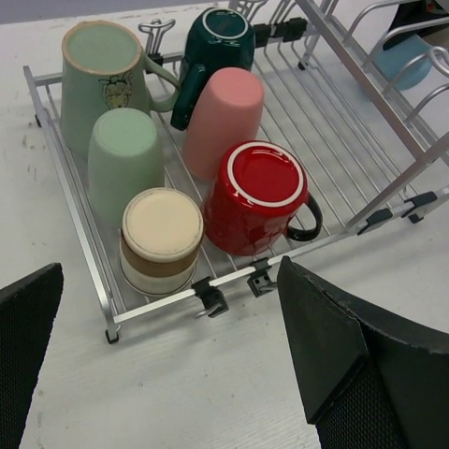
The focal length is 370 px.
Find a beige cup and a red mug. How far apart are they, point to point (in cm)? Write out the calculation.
Beige cup: pixel (162, 224), depth ≈ 28.4 cm
Red mug: pixel (260, 189), depth ≈ 31.5 cm
Offset across the image ≈ 8.8 cm
Depth offset = 31.5 - 28.4 = 3.1 cm
Distance = sqrt(offset across the image^2 + depth offset^2) = sqrt(8.8^2 + 3.1^2) = 9.3 cm
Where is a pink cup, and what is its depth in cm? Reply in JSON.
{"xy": [226, 116], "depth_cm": 33.6}
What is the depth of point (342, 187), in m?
0.490
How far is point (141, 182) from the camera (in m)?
0.313
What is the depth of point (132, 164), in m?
0.293
